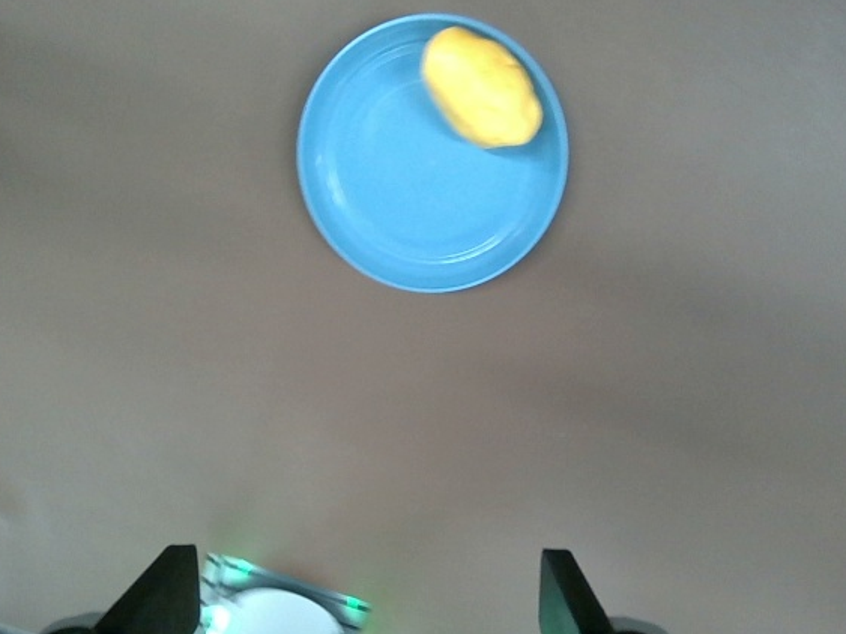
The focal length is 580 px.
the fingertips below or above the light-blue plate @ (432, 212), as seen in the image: Below
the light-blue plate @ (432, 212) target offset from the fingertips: Right 2.8cm / up 13.3cm / forward 31.6cm
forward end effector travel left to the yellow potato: 24.0cm
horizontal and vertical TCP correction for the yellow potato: Right 5.3cm / up 20.9cm
